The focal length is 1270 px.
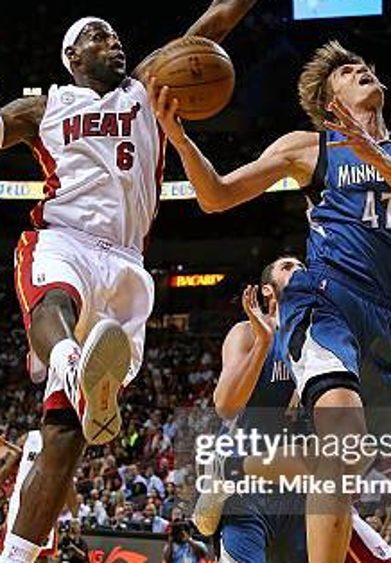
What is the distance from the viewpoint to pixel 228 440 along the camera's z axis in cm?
528

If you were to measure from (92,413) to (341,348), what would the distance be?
3.74ft

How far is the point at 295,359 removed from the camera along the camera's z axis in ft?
16.0

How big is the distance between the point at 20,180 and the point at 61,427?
27401 mm

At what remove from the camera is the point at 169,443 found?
21.1m

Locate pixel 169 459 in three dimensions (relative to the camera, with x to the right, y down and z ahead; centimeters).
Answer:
(-41, 284, 2033)

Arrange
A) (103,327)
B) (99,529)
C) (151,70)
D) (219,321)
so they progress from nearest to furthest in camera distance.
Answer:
(103,327) → (151,70) → (99,529) → (219,321)

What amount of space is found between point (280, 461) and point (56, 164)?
1559mm

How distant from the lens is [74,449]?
422 centimetres

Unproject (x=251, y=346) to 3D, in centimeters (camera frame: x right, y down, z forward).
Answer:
(23, 27, 526)

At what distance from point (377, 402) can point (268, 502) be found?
61cm

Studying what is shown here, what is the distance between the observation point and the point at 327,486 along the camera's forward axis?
183 inches

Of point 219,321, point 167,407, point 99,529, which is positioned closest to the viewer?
point 99,529

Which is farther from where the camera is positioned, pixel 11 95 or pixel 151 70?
pixel 11 95

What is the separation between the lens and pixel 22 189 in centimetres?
3032

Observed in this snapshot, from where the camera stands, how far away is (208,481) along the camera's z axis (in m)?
5.21

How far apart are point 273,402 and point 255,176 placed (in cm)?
111

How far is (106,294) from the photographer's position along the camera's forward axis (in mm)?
4585

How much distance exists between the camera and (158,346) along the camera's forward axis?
97.0ft

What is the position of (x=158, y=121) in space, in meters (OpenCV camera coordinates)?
(-0.13, -0.58, 4.63)

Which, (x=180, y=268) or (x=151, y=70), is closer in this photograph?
(x=151, y=70)

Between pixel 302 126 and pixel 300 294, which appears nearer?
pixel 300 294

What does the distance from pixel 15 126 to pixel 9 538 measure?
1535 mm
